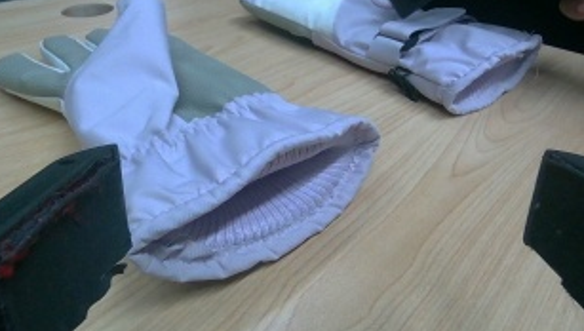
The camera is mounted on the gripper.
<question>What's the range from the camera to the surface at (362, 284)?
A) 8.1 centimeters
B) 15.8 centimeters</question>
<answer>B</answer>
<question>What depth does the camera see the surface at (524, 69) at?
A) 16.9 centimeters
B) 29.7 centimeters</question>
<answer>B</answer>
<question>Length of the straight line joining the surface at (524, 69) and the surface at (362, 284)?
A) 13.8 centimeters
B) 8.4 centimeters
C) 37.9 centimeters
D) 22.9 centimeters</question>
<answer>D</answer>
<question>From the camera, how far is the surface at (84, 290)?
A) 7.4 centimeters
B) 3.6 centimeters</question>
<answer>A</answer>
<question>So how much further back is the surface at (392, 231) than the surface at (10, 259), then?
A) 19.1 centimeters
B) 8.2 centimeters
C) 12.5 centimeters
D) 5.4 centimeters</question>
<answer>C</answer>
